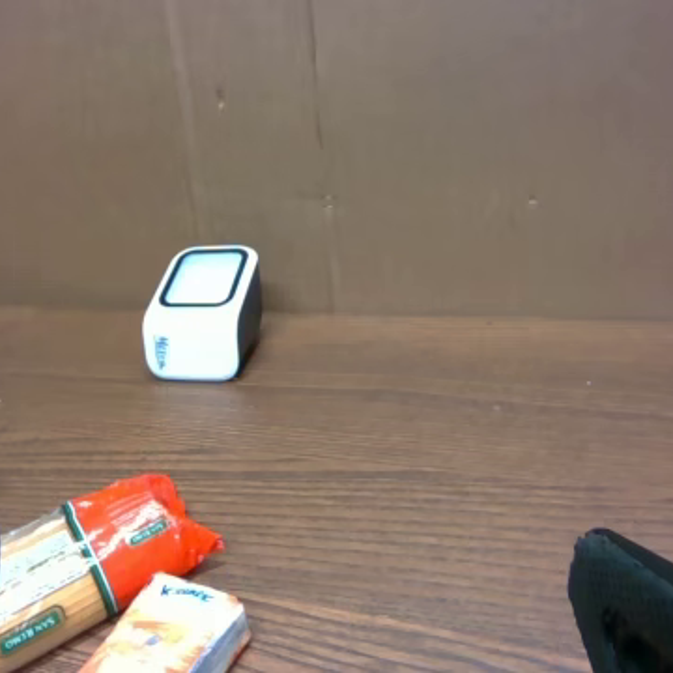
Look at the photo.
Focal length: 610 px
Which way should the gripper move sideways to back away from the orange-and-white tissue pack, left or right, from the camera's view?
right
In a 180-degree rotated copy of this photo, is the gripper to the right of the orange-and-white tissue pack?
no
